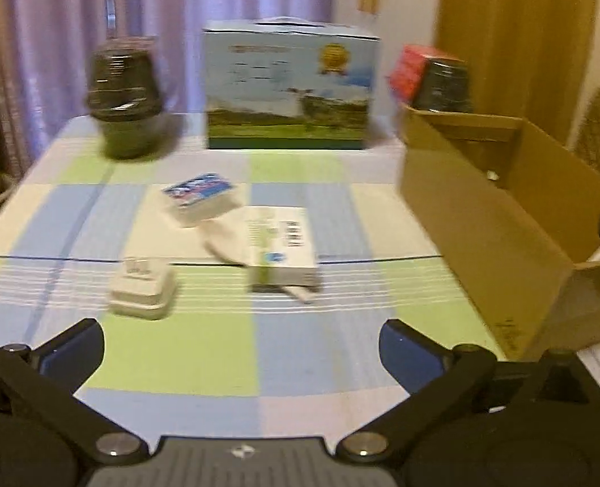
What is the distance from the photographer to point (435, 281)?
1.557 feet

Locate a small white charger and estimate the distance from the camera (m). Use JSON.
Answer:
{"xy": [141, 293], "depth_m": 0.380}

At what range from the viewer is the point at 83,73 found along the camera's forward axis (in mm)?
1393

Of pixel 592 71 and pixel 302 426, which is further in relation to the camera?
pixel 592 71

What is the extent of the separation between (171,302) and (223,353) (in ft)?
0.276

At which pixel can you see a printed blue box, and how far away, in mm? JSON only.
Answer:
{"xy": [292, 84], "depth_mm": 639}

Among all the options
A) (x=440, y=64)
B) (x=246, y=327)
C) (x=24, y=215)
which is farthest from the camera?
(x=440, y=64)

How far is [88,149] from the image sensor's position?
654 millimetres

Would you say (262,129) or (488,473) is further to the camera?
(262,129)

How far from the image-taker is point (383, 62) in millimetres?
1033

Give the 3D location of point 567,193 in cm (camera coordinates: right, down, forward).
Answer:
(39.0, -6.4, 51.9)

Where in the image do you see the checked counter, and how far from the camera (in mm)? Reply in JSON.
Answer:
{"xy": [193, 370], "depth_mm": 348}

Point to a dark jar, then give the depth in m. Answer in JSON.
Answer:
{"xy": [124, 103], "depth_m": 0.562}

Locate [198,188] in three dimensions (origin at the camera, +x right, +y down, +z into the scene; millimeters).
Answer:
(-130, -71, 527)

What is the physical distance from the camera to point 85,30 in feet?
4.229

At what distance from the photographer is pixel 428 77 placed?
25.56 inches

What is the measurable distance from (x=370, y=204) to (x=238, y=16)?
1167 millimetres

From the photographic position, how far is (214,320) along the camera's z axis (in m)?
0.400

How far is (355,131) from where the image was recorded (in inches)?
27.89

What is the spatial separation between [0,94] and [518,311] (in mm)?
1779

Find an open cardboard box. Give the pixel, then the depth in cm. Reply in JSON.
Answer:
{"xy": [477, 222], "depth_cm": 42.8}

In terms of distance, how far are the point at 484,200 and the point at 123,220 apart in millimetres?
430

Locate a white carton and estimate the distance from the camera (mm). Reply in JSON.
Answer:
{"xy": [282, 246], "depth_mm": 453}
